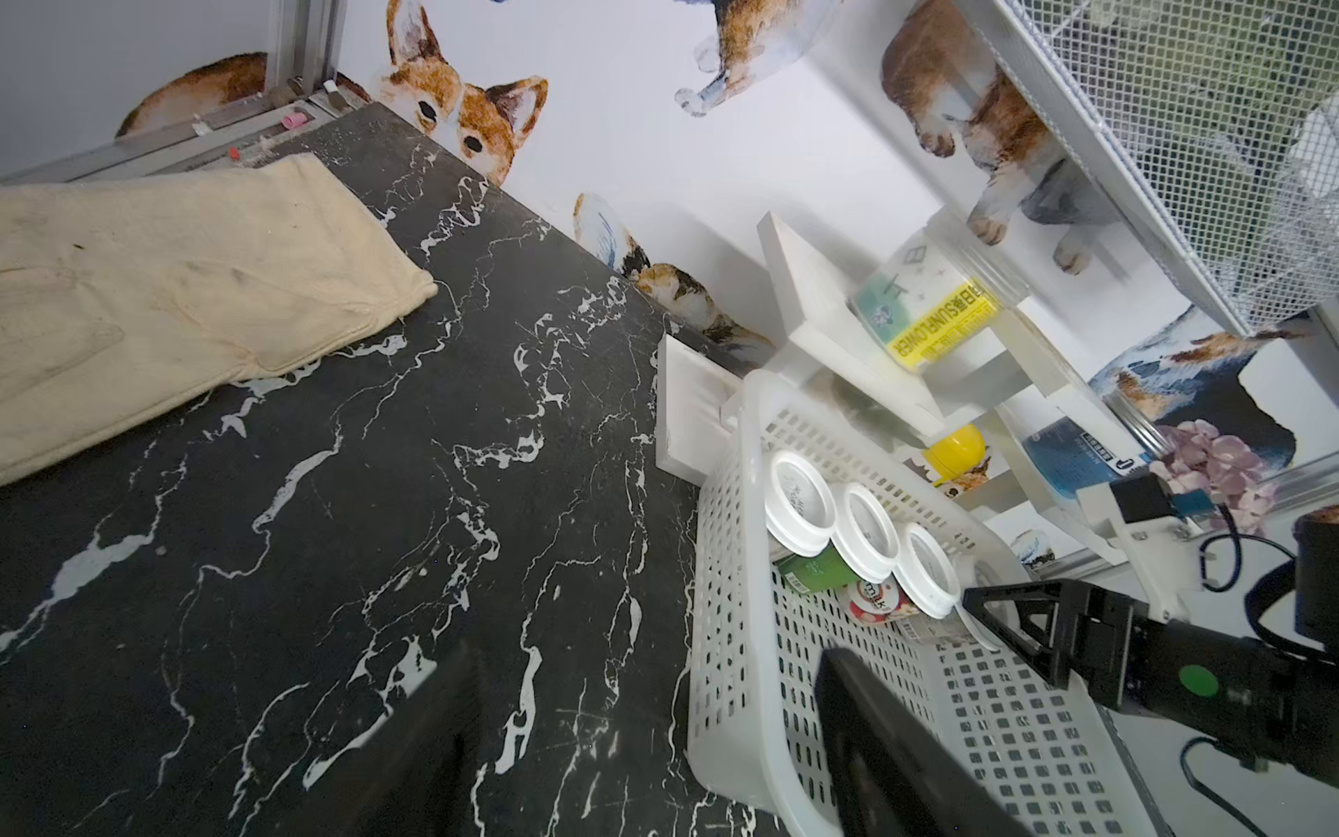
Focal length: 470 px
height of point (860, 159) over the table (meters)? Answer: about 0.222 meters
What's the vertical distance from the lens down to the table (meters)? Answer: about 0.250 meters
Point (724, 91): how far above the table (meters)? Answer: about 0.187 meters
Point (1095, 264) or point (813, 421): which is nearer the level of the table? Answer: point (813, 421)
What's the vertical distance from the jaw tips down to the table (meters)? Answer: about 0.165 meters
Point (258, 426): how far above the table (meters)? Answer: about 0.000 meters
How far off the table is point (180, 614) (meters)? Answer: about 0.000 meters
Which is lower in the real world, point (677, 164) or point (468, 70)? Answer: point (468, 70)
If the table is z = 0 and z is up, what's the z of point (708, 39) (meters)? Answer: about 0.207 meters
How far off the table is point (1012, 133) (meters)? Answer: about 0.314 meters
